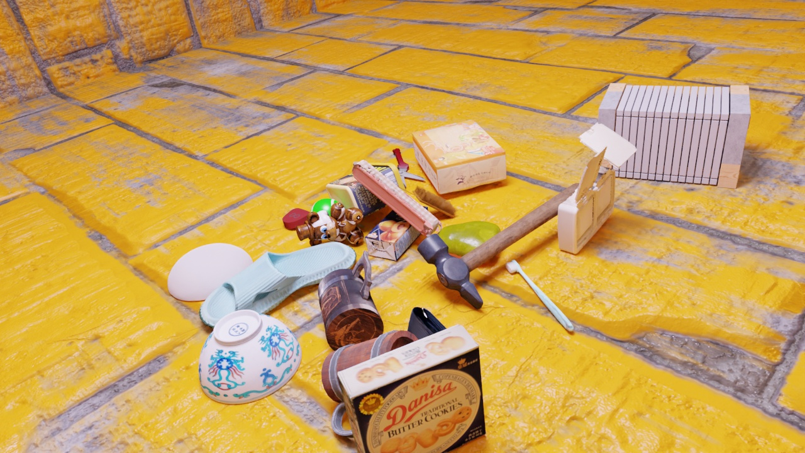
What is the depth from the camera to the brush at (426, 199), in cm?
106.9
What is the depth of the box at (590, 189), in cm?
92.1
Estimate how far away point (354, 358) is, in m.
0.651
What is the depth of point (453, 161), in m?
1.171
